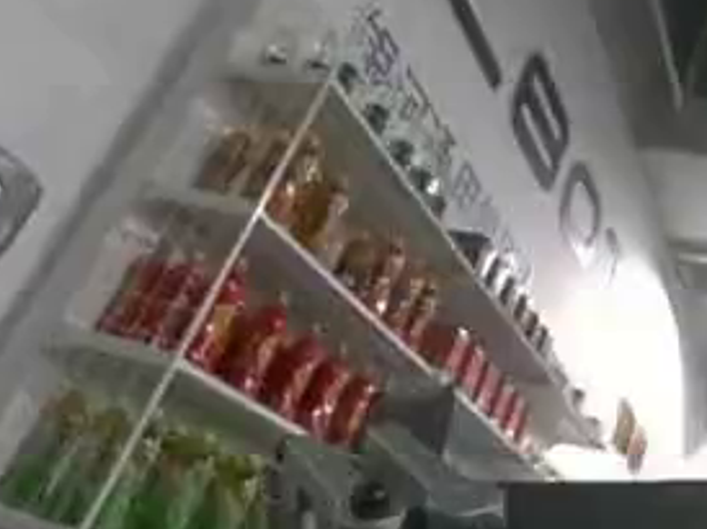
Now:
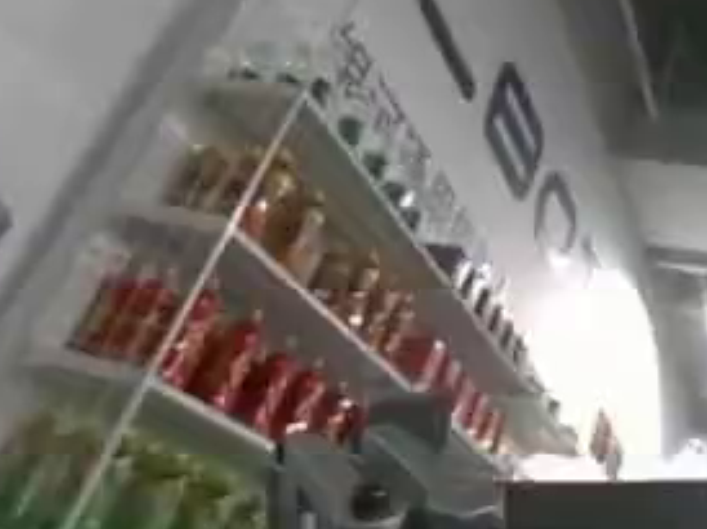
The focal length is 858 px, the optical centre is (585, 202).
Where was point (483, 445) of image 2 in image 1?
[507, 434]
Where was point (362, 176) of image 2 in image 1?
[388, 163]
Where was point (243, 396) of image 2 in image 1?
[270, 380]
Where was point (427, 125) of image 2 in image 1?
[452, 113]
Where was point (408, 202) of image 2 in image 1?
[434, 190]
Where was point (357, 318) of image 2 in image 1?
[382, 305]
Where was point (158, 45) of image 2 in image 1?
[189, 30]
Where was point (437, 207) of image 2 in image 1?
[462, 195]
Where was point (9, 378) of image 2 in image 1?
[41, 357]
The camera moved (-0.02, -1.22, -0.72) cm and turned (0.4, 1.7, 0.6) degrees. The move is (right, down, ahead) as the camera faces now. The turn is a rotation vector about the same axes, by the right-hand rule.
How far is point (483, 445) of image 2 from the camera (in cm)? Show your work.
Same point in image 1: (507, 434)
Lens distortion: small
Without the rotation = (507, 434) rotated by (-0.4, -1.7, -0.6) degrees = (484, 442)
Parallax in y = 442 − 445 = -3 px, too small to triangulate
Depth by eye ≈ 318.6 cm
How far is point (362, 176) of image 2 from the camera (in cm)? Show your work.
Same point in image 1: (388, 163)
Lens distortion: small
Without the rotation = (388, 163) rotated by (-0.4, -1.7, -0.6) degrees = (361, 171)
Parallax in y = 171 − 176 = -5 px, too small to triangulate
Depth by eye ≈ 204.6 cm
